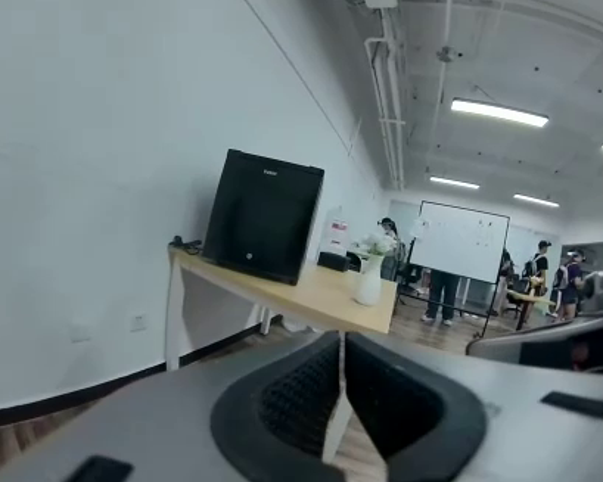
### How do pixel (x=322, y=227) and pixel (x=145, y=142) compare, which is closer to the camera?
pixel (x=145, y=142)

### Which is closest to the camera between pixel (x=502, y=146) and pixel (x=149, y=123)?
pixel (x=149, y=123)

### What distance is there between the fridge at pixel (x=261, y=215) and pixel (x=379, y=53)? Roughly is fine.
2.0 m

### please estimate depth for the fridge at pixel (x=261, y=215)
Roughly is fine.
0.8 m

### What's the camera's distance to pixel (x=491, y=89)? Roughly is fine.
1.8 m

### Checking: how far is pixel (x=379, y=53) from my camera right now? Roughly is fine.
1.6 m

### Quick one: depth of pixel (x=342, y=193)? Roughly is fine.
2.5 m

